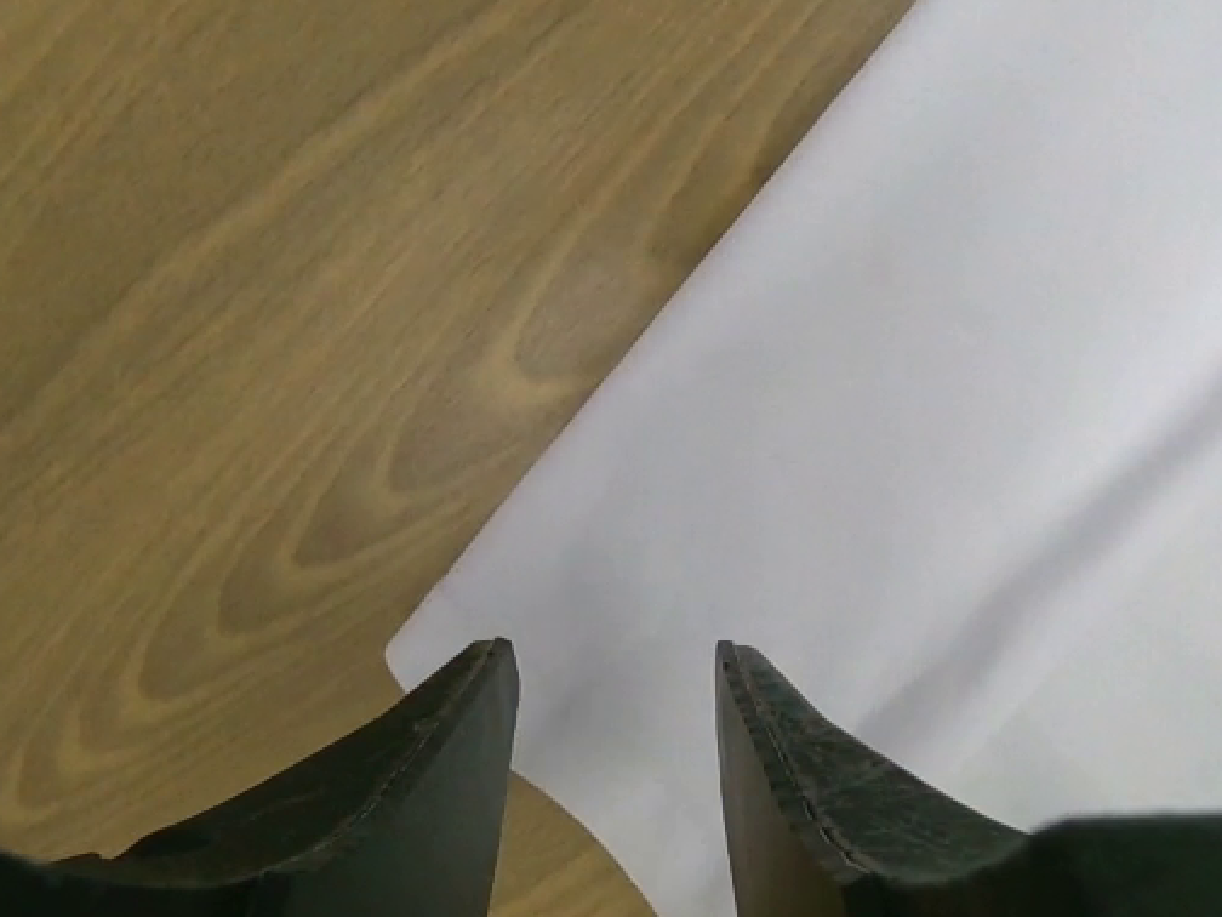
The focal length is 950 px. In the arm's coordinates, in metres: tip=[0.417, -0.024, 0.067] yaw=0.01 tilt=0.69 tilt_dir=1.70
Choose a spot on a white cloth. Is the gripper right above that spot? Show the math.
White cloth: pixel (1070, 289)
Where the gripper would land: (643, 587)
Gap right in the picture: about 0.081 m
Gap up in the picture: about 0.058 m
Picture right, in the arm's axes = (cos(yaw), sin(yaw)) = (cos(0.01), sin(0.01)) = (1.000, 0.010)
Picture up, in the arm's axes = (-sin(yaw), cos(yaw)) = (-0.010, 1.000)
Move = gap right * picture right + gap up * picture up = 0.081 * (1.000, 0.010) + 0.058 * (-0.010, 1.000) = (0.080, 0.059) m
New position = tip + move = (0.417, -0.024) + (0.080, 0.059) = (0.497, 0.035) m
Distance to move = sqrt(0.080^2 + 0.059^2) = 0.099 m
Lined up (within 0.02 m)? 0.099 >= 0.02, so no
